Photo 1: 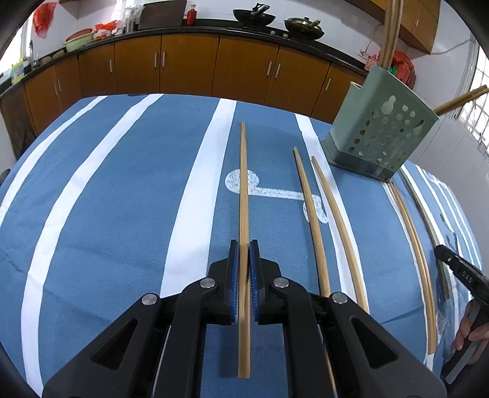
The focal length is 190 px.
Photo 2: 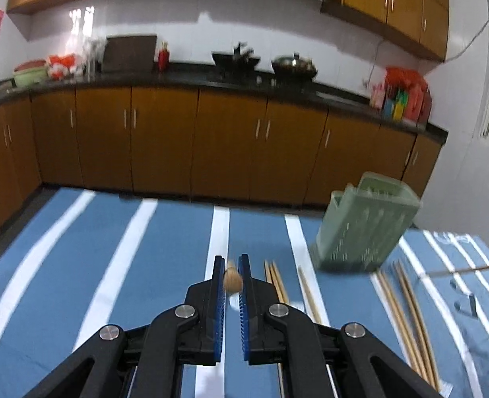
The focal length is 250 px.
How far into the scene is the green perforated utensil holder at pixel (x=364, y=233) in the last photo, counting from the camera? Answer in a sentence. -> It's roughly 316 mm from the lens.
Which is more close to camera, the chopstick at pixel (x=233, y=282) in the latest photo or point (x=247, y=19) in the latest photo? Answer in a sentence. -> That's the chopstick at pixel (x=233, y=282) in the latest photo.
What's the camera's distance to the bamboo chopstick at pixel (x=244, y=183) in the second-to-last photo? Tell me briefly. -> About 168 mm.
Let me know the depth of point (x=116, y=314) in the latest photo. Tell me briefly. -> Estimated at 228 mm.
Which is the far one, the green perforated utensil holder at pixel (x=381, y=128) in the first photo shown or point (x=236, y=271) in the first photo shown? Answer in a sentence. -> That's the green perforated utensil holder at pixel (x=381, y=128) in the first photo shown.
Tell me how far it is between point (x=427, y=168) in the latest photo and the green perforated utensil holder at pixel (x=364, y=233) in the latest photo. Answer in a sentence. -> My estimate is 1915 mm.
